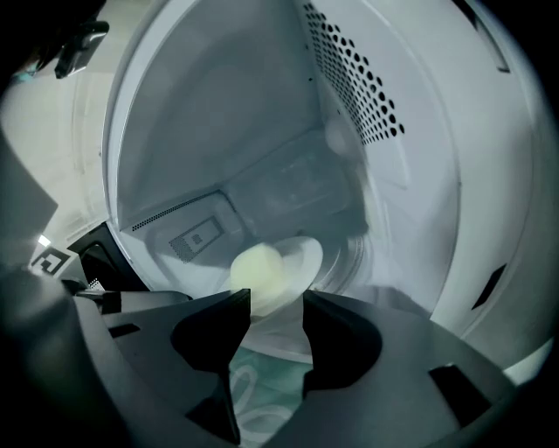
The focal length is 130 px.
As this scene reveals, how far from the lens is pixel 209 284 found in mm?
226

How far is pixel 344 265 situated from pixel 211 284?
232mm

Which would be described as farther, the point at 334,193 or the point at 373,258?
the point at 334,193

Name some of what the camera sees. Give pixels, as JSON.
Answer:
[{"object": "bun", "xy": [259, 270]}, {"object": "teal patterned cloth", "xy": [263, 395]}]

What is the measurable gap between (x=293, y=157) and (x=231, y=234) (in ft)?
0.793

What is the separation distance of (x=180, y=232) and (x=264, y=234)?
19.8 cm

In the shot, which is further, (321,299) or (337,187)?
(337,187)

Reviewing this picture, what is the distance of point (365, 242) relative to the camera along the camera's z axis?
14.2 centimetres

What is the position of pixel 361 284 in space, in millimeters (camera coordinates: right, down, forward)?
(77, 55, 102)

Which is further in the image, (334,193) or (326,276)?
(334,193)

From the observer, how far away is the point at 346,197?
0.247m

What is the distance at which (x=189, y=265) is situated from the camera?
22.8cm

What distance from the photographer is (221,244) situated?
1.007 feet

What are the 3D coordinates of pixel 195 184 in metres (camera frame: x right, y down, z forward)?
(-0.158, -0.078, 0.227)

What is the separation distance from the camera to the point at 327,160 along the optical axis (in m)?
0.224

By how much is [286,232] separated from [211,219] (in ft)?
0.620

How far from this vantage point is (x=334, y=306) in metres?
0.062

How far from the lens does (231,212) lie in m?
0.346
